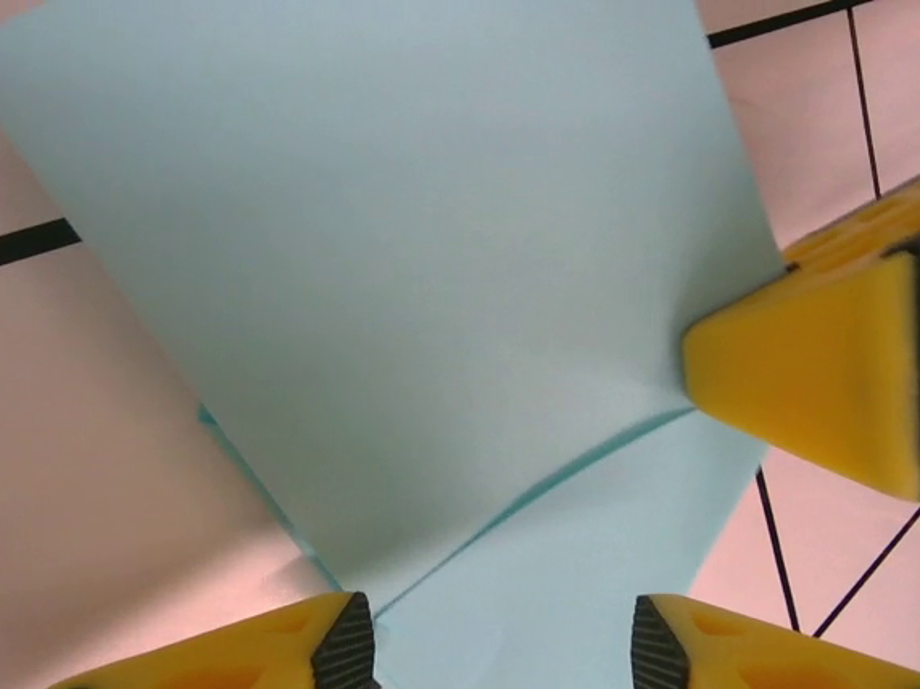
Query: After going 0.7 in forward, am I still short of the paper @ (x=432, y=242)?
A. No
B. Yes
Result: B. Yes
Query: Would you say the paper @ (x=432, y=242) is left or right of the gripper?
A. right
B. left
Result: B. left
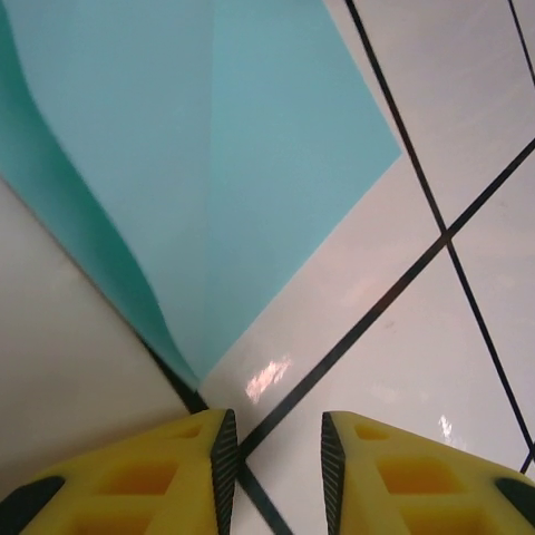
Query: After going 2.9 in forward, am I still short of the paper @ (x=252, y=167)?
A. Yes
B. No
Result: B. No
